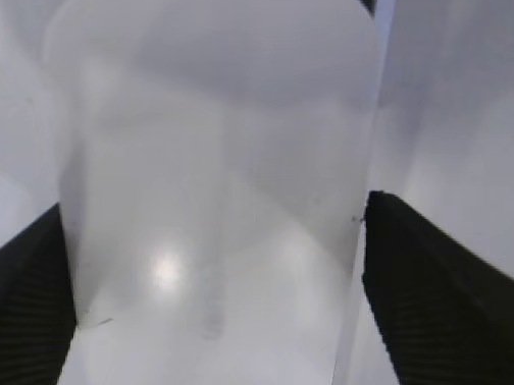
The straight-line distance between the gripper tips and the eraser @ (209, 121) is 0.036 m.
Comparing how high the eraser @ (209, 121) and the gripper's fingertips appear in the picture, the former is higher.
